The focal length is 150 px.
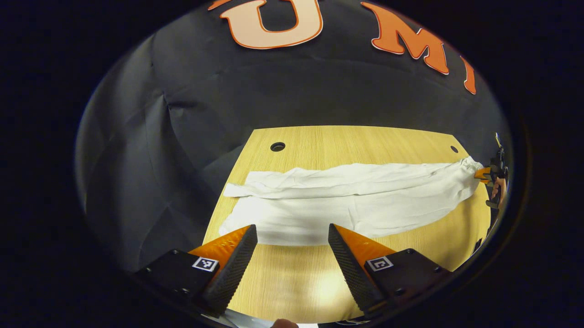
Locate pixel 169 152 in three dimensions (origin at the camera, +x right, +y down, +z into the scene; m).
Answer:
(-0.463, -0.059, 0.409)

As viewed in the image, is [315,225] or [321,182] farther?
[321,182]

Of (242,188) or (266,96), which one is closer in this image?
(242,188)

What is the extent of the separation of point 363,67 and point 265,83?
1.078 ft

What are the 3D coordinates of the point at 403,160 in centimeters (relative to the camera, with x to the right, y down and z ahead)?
(37.3, -2.2, 38.4)

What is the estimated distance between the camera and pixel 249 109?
20.02 inches

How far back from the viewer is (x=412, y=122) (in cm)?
47.3

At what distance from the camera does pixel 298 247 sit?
9.74 inches

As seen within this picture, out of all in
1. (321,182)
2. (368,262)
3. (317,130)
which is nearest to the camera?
(368,262)

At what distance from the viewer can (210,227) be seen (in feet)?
1.012

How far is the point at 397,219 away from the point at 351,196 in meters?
0.133

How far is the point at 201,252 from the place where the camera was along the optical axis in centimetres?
7.5

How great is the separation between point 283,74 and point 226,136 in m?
0.381

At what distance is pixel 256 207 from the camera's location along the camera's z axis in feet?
1.098

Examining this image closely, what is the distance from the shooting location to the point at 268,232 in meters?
0.280

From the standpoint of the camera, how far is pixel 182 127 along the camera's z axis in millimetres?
431

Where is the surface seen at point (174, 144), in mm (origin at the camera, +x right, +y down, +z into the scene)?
(-451, -96, 428)

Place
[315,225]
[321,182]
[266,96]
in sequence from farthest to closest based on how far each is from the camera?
[266,96] > [321,182] > [315,225]

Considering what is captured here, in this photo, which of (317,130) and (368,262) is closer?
(368,262)

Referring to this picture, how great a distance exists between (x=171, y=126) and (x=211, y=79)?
0.819ft

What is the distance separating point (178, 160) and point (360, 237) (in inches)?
24.58

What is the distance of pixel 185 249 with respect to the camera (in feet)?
1.539

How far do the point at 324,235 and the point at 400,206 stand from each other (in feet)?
0.675
